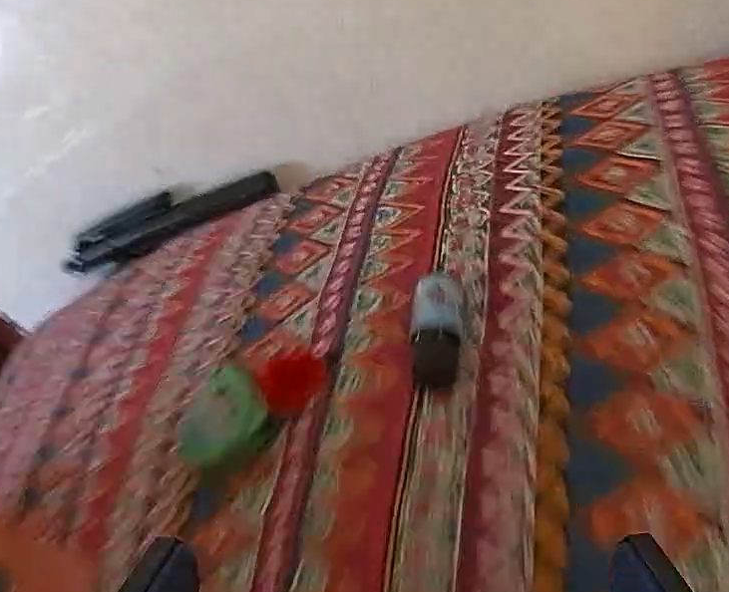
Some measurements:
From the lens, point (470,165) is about 0.394 meters away.
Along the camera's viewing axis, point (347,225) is 0.419 meters out.
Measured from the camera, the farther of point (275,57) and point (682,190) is point (275,57).
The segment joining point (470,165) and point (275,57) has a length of 0.216 meters.
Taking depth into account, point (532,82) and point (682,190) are 0.221 meters apart.
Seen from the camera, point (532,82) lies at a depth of 0.468 meters.
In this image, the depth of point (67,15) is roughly 0.488 meters.
